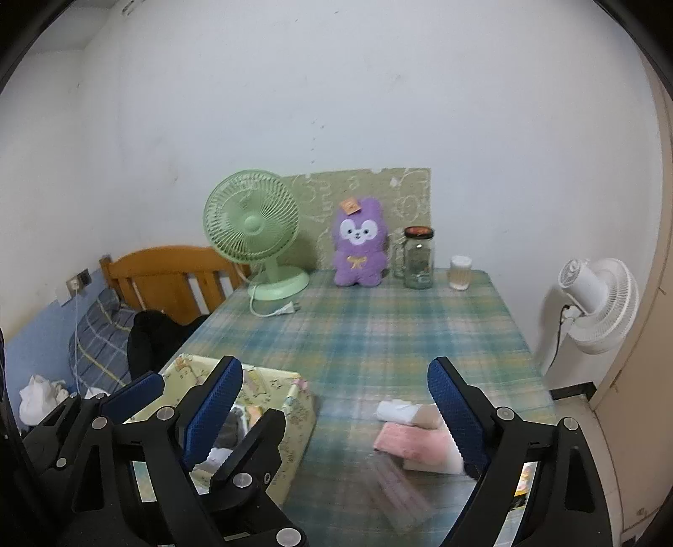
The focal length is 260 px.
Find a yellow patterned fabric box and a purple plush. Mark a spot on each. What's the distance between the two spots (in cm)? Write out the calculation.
Yellow patterned fabric box: at (267, 388), depth ≈ 30.1 cm
Purple plush: at (358, 234), depth ≈ 61.7 cm
Gap in the image plane ≈ 29.3 cm
Depth gap = 61.7 - 30.1 = 31.6 cm
Distance = sqrt(gap in the image plane^2 + depth gap^2) = sqrt(29.3^2 + 31.6^2) = 43.1 cm
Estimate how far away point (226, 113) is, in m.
0.582
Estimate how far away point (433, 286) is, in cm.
61.7
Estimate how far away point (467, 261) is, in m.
0.563
